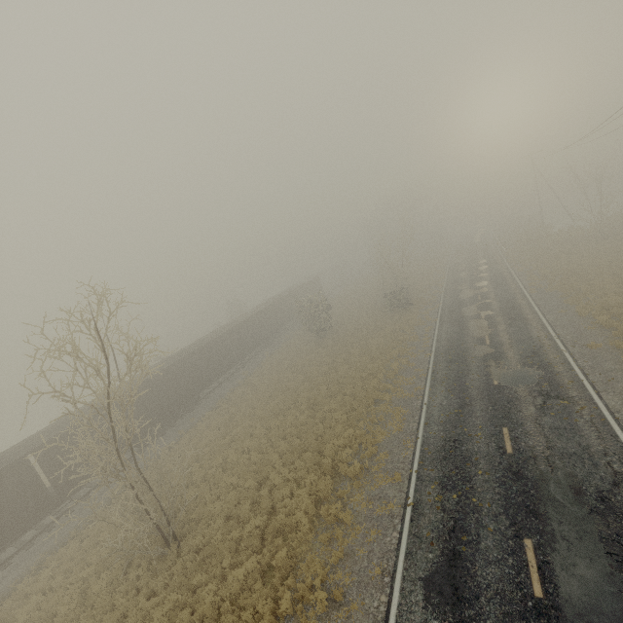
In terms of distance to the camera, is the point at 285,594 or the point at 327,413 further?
the point at 327,413

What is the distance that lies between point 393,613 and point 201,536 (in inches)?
374

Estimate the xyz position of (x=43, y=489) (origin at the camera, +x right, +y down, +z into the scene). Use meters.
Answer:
(-15.17, 10.05, 17.62)

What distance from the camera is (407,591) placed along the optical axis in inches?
358

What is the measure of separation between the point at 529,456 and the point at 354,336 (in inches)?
867

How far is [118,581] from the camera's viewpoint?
13242mm

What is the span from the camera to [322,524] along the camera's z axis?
1255 cm

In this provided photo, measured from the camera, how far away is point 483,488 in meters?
11.2

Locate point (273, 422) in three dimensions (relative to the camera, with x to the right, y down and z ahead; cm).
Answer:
(-257, 745, 2083)

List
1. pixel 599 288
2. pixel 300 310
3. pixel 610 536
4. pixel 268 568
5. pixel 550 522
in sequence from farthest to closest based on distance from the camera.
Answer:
1. pixel 300 310
2. pixel 599 288
3. pixel 268 568
4. pixel 550 522
5. pixel 610 536

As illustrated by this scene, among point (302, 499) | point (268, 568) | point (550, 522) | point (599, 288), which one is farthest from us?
point (599, 288)

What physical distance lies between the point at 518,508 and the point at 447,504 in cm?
219

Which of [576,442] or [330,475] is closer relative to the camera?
[576,442]

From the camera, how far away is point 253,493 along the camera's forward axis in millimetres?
15469

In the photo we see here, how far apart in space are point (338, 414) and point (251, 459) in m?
5.77

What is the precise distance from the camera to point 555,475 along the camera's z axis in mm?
10734

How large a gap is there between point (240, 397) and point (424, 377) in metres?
16.3

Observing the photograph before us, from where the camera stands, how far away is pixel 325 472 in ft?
48.5

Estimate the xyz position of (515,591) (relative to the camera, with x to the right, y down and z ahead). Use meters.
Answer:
(5.33, 7.32, 8.15)
